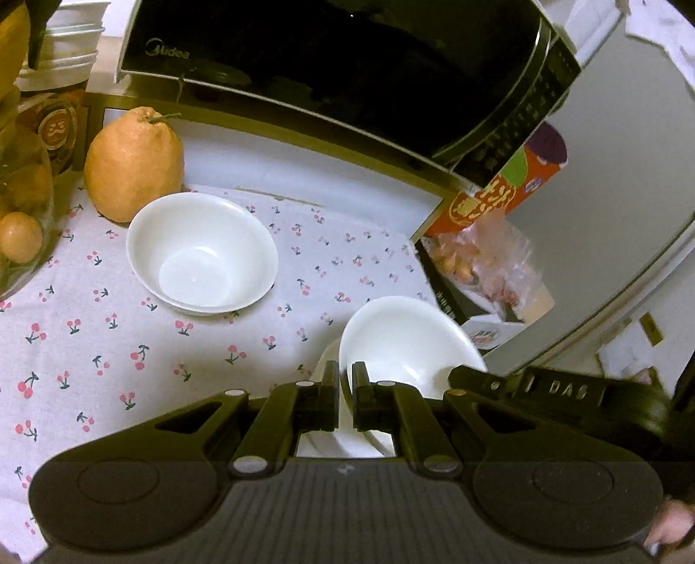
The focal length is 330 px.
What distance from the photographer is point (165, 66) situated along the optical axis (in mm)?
175

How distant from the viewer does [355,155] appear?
1.167 ft

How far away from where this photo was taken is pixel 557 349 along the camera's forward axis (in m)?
0.632

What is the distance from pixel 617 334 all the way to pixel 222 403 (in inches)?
30.75

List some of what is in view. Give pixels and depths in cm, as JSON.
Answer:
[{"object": "red box", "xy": [504, 191], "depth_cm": 60.2}, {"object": "large orange citrus fruit", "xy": [135, 163], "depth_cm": 18.5}, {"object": "black microwave", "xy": [348, 65], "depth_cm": 22.1}]

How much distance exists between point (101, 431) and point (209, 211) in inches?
7.17

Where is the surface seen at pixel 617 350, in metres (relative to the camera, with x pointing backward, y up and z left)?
(-1.049, -0.249, -1.228)

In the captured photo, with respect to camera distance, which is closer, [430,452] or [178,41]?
[430,452]

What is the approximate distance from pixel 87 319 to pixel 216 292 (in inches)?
4.14

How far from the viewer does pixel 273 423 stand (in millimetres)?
76

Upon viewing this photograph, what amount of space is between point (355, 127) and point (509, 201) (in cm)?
50.4

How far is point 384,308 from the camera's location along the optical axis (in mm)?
205

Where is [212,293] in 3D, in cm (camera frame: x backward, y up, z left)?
(-23.8, 0.1, 10.4)

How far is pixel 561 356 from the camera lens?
621mm

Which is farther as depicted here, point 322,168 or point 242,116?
point 322,168

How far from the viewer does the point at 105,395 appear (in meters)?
0.150

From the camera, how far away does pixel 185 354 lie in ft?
0.649

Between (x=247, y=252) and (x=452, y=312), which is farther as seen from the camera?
(x=452, y=312)
